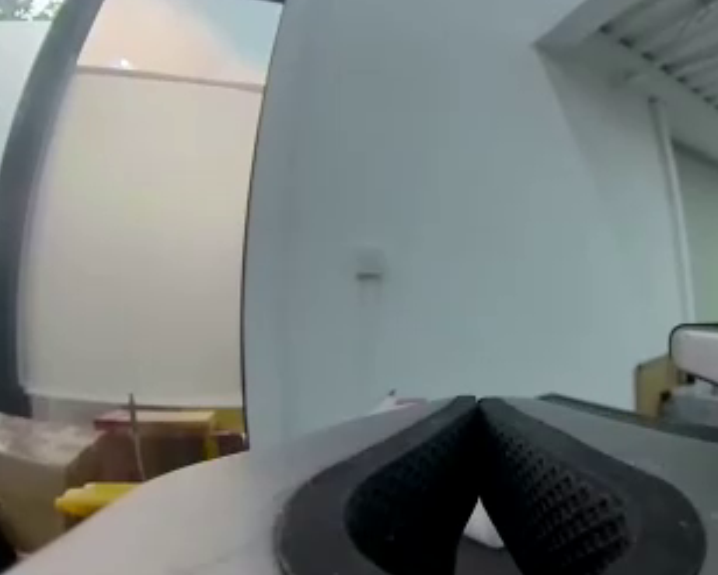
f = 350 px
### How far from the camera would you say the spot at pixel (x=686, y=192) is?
~1.923 metres

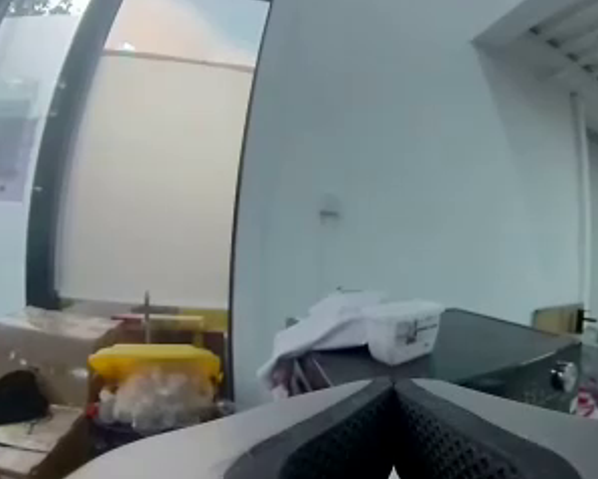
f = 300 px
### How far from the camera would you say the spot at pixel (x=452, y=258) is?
~1.402 metres

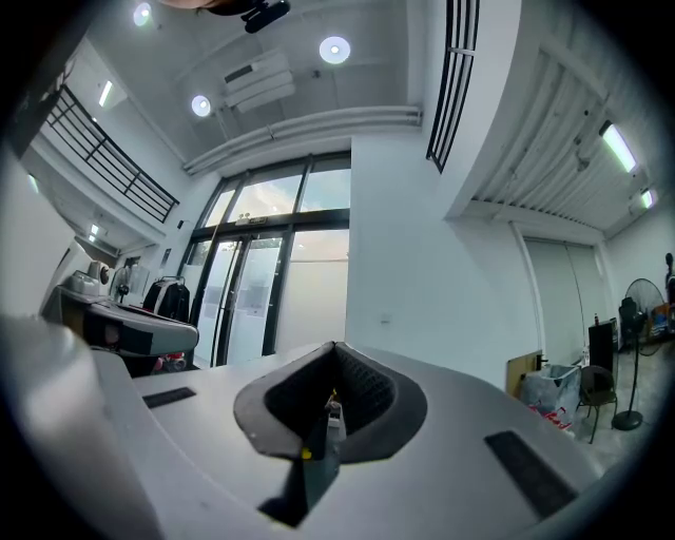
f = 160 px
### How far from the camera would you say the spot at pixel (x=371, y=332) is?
~1.417 metres

